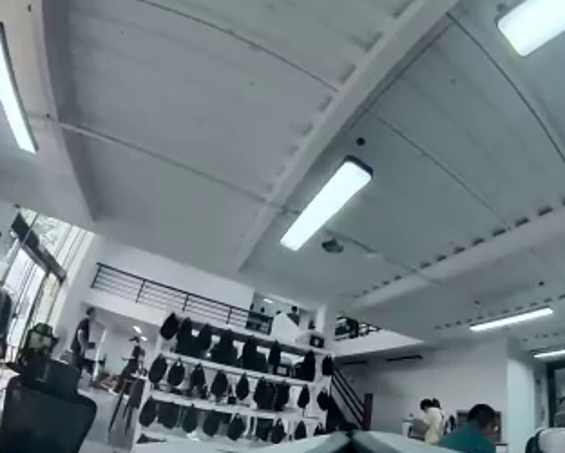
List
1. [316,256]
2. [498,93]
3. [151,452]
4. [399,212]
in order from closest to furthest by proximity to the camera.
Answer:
[498,93]
[151,452]
[399,212]
[316,256]

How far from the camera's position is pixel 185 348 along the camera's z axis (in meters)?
2.590

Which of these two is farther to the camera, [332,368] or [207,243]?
[207,243]

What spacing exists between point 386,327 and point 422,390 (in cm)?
227.8

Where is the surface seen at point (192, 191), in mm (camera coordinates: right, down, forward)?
(-872, -356, 2788)

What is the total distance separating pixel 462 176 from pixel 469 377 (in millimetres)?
4710

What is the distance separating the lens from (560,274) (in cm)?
219.2

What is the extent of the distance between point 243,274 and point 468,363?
15.695 ft

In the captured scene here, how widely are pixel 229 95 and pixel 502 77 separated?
165.1cm

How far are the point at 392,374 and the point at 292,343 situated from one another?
4.217 m

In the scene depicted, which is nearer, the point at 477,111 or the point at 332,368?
the point at 477,111

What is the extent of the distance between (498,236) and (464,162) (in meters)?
1.008

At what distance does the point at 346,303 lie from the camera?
402.5 cm

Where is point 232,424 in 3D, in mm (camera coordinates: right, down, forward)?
(-596, 1905, 2296)

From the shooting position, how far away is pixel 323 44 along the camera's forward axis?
57.01 inches

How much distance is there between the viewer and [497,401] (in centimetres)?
335.7

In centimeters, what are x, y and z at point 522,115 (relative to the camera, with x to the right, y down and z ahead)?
(139.3, -79.5, 129.4)

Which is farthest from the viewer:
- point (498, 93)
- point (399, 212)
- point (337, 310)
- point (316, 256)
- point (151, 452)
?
point (337, 310)

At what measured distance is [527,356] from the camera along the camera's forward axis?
3973 mm

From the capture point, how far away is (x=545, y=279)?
235.8 cm

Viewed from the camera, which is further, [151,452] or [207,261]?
[207,261]

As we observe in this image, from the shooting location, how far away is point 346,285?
3.756m

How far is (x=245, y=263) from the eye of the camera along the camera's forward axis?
12.435ft
